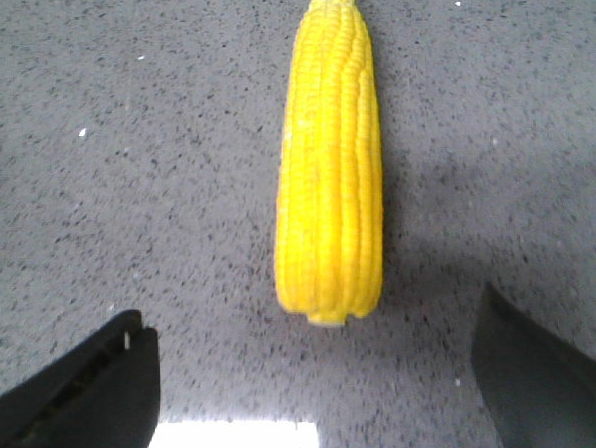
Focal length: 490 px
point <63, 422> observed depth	79 millimeters
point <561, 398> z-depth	81 millimeters
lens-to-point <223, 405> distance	250 millimeters
